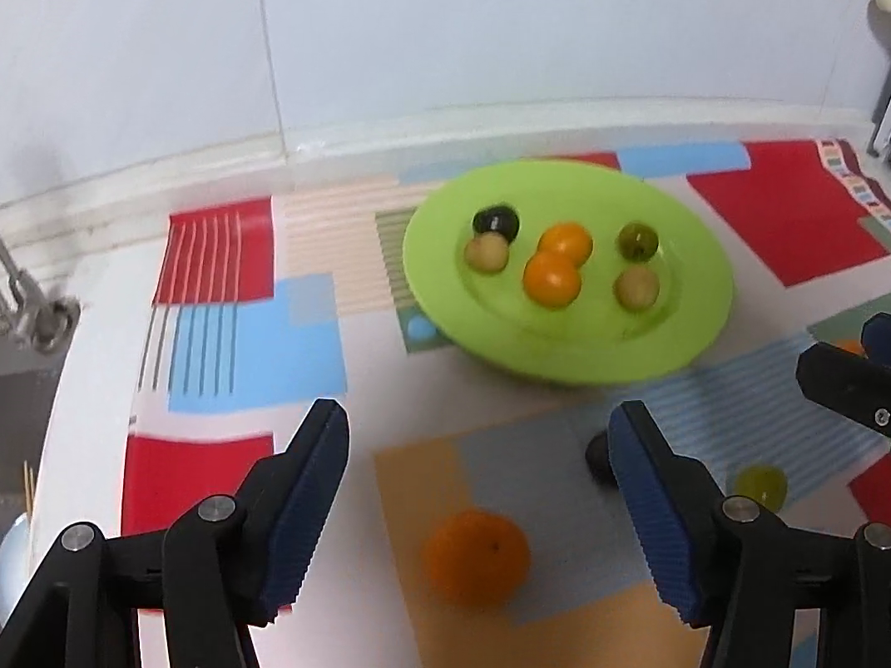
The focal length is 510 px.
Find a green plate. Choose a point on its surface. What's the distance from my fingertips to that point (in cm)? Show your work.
Where the fingertips would meet: at (477, 411), depth: about 13.1 cm
Green plate: at (592, 343), depth: about 28.7 cm
Ahead = object depth - fingertip depth = 28.7 - 13.1 = 15.6 cm
Right of the fingertips: about 6.6 cm
Down from the fingertips: about 0.2 cm
Straight-line distance = sqrt(ahead^2 + right^2 + down^2) = sqrt(15.6^2 + 6.6^2 + 0.2^2) = 16.9 cm
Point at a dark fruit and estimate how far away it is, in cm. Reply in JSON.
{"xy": [500, 219], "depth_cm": 33.6}
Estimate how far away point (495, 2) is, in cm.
33.7
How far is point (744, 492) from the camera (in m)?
0.20
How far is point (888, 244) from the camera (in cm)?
38.7
